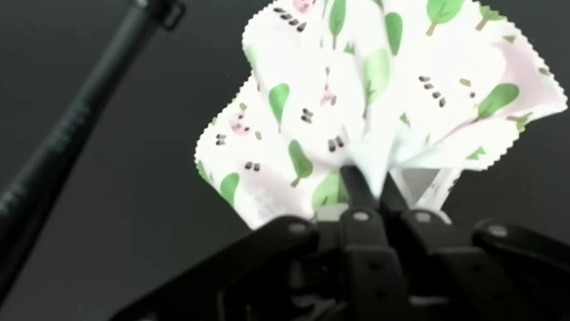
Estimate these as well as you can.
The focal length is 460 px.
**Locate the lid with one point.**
not visible

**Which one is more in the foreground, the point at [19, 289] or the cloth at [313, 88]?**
cloth at [313, 88]

